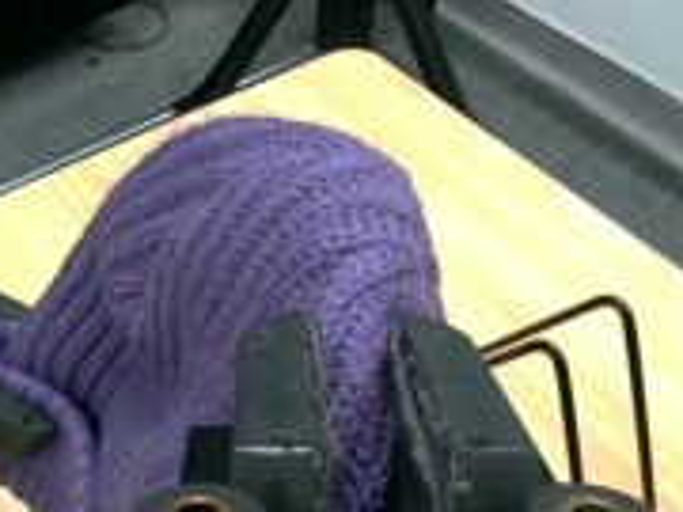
Range to the surface at column 240, row 237 (meters)? Roughly is fine. Answer: ~0.14 m
How far into the scene is the beanie seen at column 218, row 256, counting from the camera (meters)? Roughly is fine. Answer: ~0.14 m
How far off is the surface at column 491, row 453 from whoever took this picture (meters)? Roughly is fine. Answer: ~0.08 m
Say the depth of the surface at column 199, row 491. [meters] Roughly is fine. Answer: ~0.07 m
Compute the depth of the surface at column 165, row 17 in camera coordinates. [meters] Roughly is fine. Answer: ~1.79 m
Checking: how far is the surface at column 586, row 70 from my camera right now (meters)? Roughly is fine. Answer: ~1.60 m
Tell me how far into the scene the surface at column 681, row 119 sits, measured from the camera. [meters] Roughly is fine. Answer: ~1.50 m
Camera distance of the surface at column 681, row 127 (meters)? Roughly is fine. Answer: ~1.50 m
